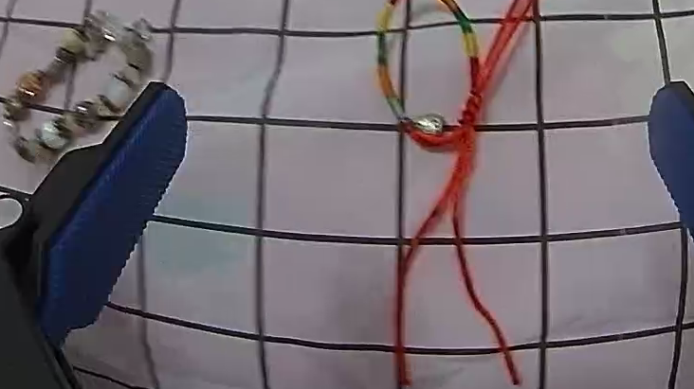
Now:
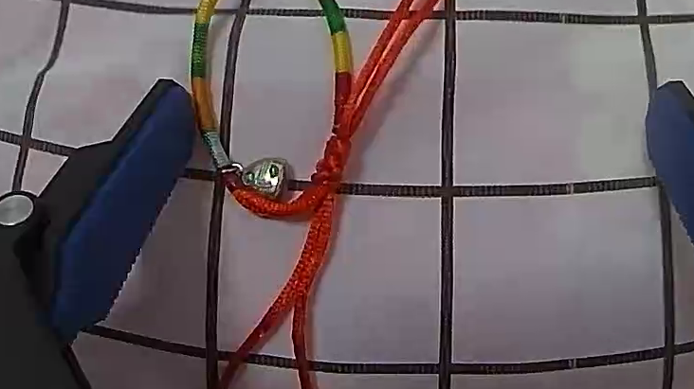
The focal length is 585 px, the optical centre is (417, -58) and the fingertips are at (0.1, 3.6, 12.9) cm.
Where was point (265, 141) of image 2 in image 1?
[427, 103]
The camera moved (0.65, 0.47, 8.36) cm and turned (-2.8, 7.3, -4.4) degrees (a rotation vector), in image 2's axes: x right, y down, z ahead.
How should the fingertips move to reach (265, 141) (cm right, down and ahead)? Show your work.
In image 1: (427, 103)
Lens distortion: too large to triangulate
Estimated depth ≈ 11.3 cm
Right of the camera ≈ -3.1 cm
Down from the camera ≈ 4.1 cm
From the fingertips = (right, down, depth) - fingertips = (-3.1, 4.1, 11.3) - (0.1, 3.6, 12.9) = (-3.2, 0.5, -1.6) cm
Between the fingers? maybe
